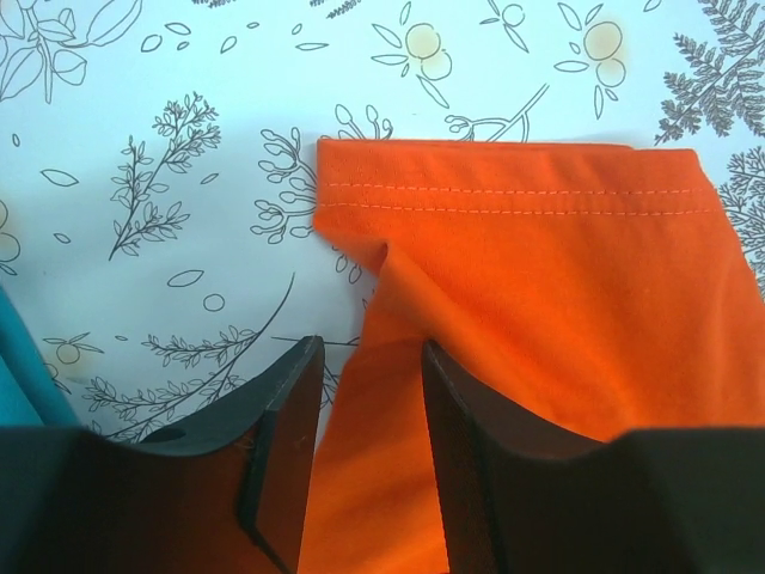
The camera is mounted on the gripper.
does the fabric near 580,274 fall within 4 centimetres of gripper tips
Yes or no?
no
